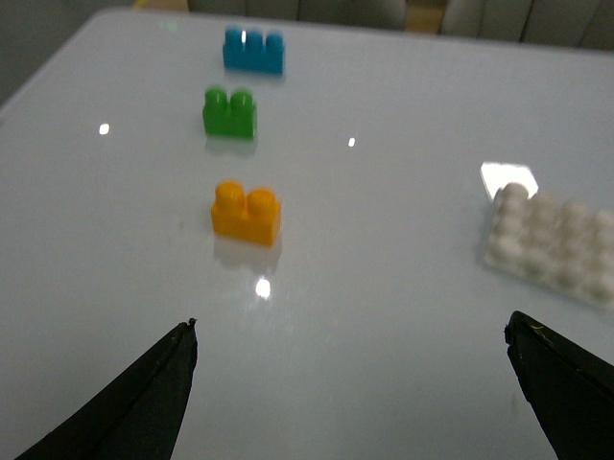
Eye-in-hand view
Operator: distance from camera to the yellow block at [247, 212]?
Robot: 37 cm
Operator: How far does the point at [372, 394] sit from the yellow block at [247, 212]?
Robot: 20 cm
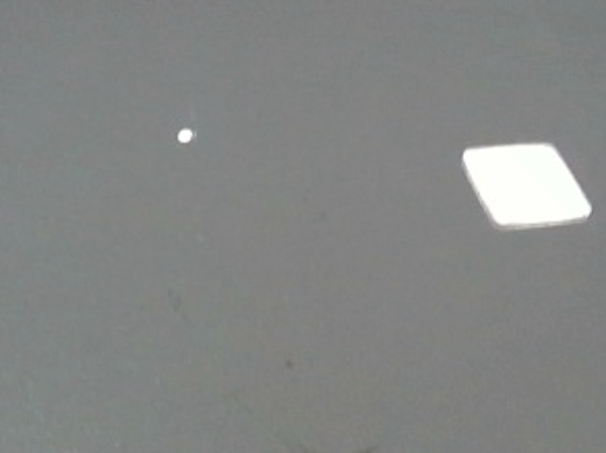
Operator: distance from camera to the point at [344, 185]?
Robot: 46 cm
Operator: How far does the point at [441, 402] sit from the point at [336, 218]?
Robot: 13 cm
